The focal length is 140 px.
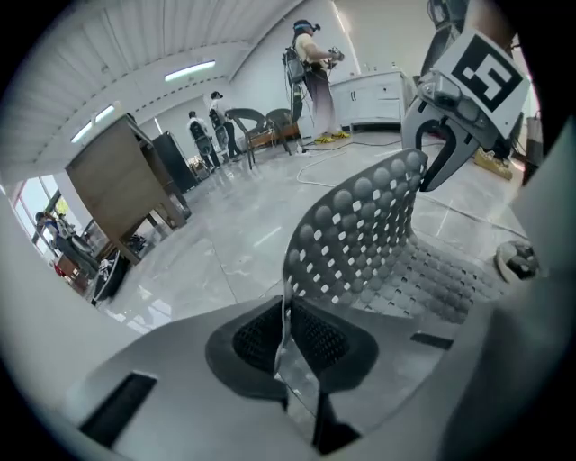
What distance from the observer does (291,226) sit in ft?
1.316

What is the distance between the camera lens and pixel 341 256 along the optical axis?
152 millimetres

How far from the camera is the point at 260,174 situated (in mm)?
1010

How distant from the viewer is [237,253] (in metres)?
0.381

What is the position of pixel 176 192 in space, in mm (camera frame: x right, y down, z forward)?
(-1091, -364, 1111)

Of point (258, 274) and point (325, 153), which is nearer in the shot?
point (258, 274)

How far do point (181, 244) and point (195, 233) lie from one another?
0.282 feet

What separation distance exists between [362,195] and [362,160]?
28.66 inches

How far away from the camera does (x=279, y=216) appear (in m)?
0.463

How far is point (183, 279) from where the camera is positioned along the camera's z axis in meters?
0.358

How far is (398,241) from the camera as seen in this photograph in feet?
0.607

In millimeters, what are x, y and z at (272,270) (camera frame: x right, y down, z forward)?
(-32, 96, 302)

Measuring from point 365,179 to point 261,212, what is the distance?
16.90 inches

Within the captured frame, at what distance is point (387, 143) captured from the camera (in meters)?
0.863

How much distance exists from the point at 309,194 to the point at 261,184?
396 mm

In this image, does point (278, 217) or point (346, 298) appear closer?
point (346, 298)

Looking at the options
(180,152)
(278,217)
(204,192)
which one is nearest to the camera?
(278,217)
